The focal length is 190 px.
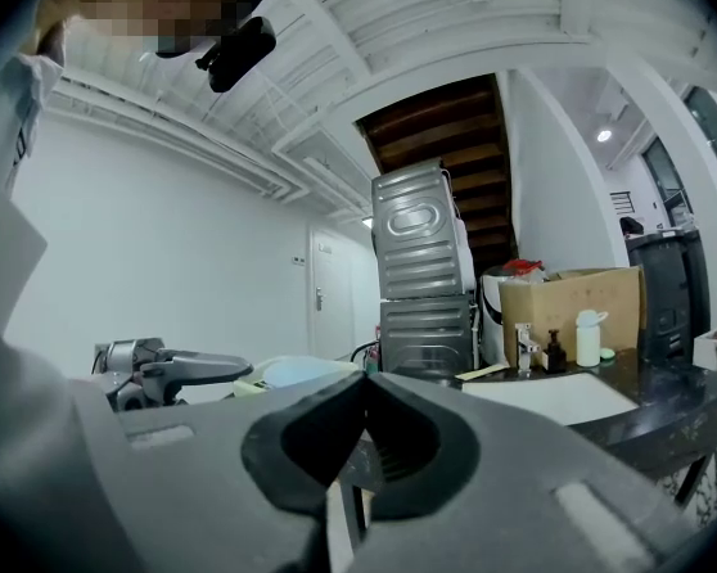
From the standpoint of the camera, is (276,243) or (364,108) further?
(276,243)

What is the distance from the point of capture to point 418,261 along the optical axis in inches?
42.54

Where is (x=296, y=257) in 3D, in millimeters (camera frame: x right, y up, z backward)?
(-873, 400, -2620)

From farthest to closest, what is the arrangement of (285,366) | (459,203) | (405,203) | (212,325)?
(459,203) → (212,325) → (405,203) → (285,366)

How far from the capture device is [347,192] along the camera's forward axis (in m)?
2.52

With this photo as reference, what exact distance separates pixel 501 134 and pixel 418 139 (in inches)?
31.73

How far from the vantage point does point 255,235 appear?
82.23 inches

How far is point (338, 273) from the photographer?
134.38 inches

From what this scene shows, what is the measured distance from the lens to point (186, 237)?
145.3cm

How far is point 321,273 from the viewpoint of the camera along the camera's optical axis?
303.3cm

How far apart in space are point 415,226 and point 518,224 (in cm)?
195.4

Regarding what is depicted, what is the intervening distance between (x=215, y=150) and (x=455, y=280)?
2.31 meters

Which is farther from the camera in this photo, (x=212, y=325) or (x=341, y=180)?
(x=341, y=180)

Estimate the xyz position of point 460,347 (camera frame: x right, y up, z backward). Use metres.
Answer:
(0.539, -0.329, -0.936)

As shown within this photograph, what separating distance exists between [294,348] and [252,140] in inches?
100.52

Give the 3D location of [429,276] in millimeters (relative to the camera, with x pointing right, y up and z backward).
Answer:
(399, 52, -1040)

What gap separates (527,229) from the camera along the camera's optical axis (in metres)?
1.70

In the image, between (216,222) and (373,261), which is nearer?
(216,222)

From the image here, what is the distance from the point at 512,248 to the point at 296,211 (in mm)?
3149

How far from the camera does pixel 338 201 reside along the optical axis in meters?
2.79

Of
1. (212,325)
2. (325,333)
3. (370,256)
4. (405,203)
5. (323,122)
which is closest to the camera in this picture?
(405,203)

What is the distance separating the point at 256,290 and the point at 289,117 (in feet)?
6.12

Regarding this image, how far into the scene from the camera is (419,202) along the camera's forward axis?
109.0 centimetres
